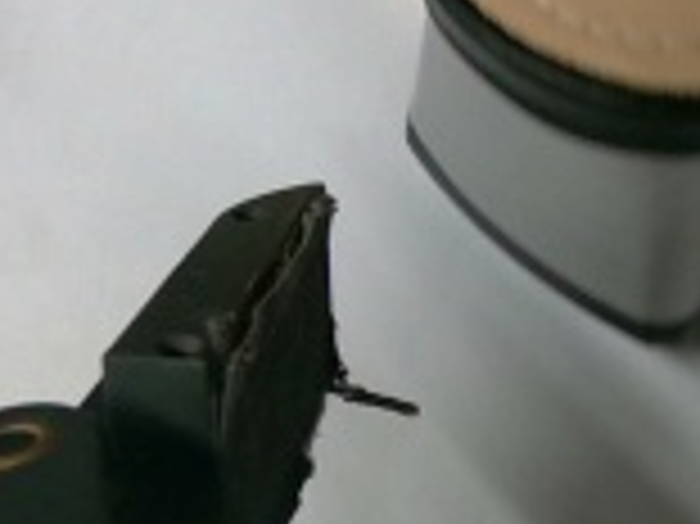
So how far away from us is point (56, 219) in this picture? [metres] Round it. 0.17
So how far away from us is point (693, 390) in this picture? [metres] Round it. 0.14
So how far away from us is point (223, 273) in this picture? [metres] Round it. 0.08
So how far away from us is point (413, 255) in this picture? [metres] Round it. 0.15
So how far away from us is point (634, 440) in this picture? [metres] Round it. 0.14
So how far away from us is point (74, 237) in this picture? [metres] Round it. 0.16
